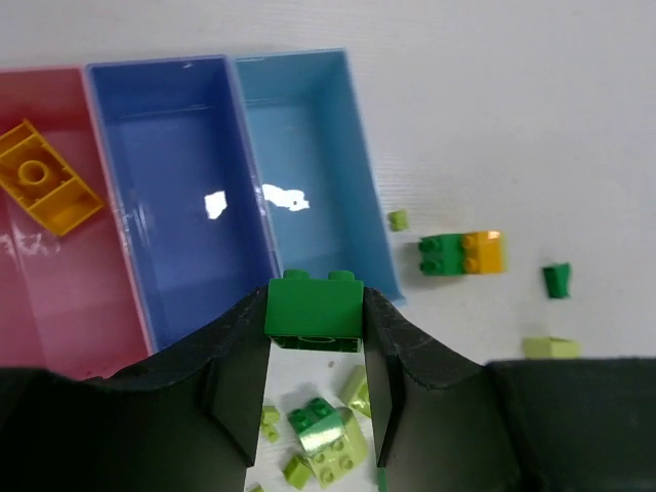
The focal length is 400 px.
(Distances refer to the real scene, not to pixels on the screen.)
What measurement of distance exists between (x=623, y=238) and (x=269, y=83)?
1.302 ft

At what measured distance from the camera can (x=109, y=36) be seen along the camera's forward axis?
0.900 feet

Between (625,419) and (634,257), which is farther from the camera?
(634,257)

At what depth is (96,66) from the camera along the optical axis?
0.205 meters

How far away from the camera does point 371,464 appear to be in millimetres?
319

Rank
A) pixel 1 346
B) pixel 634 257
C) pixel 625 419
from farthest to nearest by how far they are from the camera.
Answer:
pixel 634 257, pixel 1 346, pixel 625 419

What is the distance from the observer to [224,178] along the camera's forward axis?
0.953 ft

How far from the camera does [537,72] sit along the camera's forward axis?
0.396m

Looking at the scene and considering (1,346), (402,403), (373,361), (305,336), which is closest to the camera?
(402,403)

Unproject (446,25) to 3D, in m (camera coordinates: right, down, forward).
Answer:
(0.106, -0.208, 0.364)

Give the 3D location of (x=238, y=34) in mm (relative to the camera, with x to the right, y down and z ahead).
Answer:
(-70, -165, 303)

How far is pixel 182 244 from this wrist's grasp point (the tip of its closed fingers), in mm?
164

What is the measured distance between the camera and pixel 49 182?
0.222 meters

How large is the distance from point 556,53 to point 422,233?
24.8cm

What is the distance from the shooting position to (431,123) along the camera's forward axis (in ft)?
1.158

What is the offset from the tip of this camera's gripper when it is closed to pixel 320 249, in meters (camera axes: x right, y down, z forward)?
(-0.002, -0.018, 0.162)

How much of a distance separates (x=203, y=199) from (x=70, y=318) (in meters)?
0.115

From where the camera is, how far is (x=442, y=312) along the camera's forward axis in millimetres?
347

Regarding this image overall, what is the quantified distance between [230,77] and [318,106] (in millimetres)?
93

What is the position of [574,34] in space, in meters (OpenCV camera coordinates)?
(0.255, -0.228, 0.415)

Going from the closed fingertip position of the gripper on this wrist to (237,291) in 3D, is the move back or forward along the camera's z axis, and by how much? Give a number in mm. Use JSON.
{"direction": "forward", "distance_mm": 140}

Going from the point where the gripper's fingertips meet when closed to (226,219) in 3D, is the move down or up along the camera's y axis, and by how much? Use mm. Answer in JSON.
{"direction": "up", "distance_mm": 39}

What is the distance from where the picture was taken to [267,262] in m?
0.245

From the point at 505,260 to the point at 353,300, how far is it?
0.939 ft

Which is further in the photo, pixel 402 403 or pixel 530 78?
pixel 530 78

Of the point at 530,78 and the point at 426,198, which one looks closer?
the point at 426,198

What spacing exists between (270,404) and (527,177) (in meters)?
0.311
